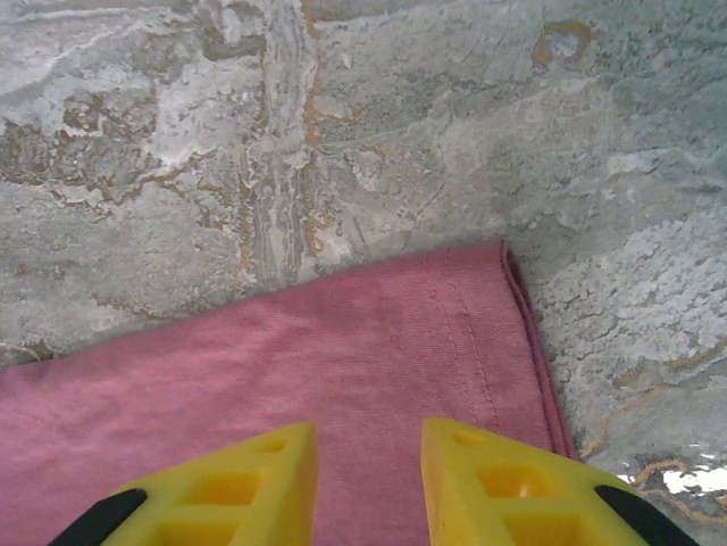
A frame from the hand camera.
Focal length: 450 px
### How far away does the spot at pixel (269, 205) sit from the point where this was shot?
about 0.154 meters

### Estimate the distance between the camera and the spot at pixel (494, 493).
about 0.073 meters

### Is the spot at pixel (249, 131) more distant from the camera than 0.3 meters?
no

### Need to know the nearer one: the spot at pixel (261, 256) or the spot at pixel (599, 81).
the spot at pixel (599, 81)

